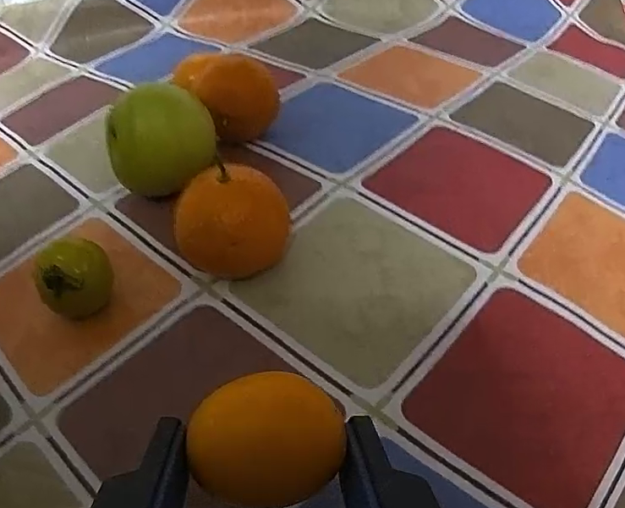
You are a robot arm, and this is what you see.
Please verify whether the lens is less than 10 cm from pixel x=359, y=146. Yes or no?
No
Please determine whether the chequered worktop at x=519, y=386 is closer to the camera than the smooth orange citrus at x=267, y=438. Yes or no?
No
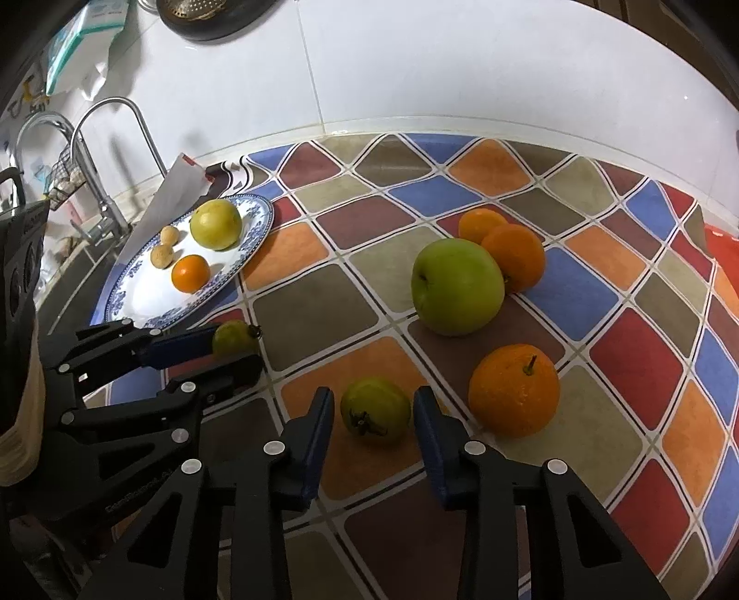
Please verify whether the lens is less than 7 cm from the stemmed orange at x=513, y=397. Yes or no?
No
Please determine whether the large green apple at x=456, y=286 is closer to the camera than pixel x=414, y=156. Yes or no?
Yes
